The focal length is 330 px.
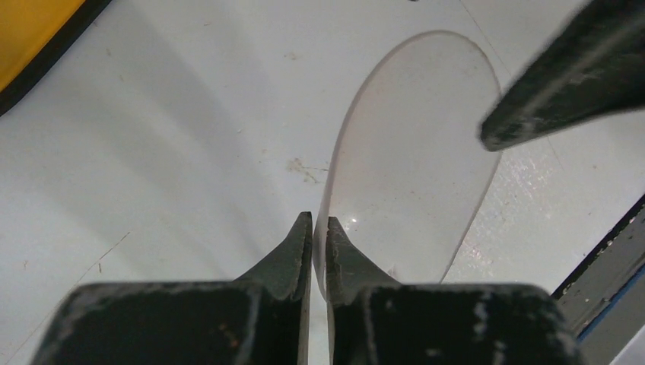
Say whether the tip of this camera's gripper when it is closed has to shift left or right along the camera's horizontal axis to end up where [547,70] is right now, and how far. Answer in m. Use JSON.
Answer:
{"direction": "right", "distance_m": 0.049}

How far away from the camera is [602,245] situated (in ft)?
1.06

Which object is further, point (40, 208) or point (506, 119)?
point (40, 208)

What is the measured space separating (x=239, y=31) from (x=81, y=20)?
83mm

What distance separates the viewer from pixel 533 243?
0.976 feet

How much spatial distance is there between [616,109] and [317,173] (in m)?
0.17

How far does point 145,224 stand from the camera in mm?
204

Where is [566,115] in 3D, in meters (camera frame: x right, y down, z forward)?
(0.058, -0.016, 0.078)

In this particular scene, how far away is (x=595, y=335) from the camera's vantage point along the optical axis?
336mm

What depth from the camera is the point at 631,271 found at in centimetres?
33.7

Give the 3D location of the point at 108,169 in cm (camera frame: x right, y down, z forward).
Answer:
(-12.9, -0.8, 19.3)

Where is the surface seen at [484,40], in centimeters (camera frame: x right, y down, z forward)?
(12.1, -10.8, 24.6)

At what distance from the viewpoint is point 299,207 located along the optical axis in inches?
9.05

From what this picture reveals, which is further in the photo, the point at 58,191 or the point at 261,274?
the point at 58,191

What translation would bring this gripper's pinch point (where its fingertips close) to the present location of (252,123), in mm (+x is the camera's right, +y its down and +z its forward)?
(-44, -56, 62)

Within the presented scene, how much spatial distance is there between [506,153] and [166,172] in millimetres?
259

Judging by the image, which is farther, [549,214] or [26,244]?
[549,214]

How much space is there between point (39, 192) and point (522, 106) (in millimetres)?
238

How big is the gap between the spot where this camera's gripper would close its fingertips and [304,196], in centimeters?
8.1

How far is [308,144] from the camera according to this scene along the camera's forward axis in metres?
0.22

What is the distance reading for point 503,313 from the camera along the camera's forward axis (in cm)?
3.2

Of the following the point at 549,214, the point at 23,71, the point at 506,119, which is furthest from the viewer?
the point at 549,214

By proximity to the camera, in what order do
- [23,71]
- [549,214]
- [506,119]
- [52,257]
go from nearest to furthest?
[506,119], [23,71], [52,257], [549,214]

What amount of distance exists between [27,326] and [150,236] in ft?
0.29

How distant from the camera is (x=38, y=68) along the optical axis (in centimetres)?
17.3

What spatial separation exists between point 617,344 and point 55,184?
0.53 meters

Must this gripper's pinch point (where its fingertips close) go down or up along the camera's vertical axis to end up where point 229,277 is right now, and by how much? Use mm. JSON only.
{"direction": "down", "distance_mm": 48}
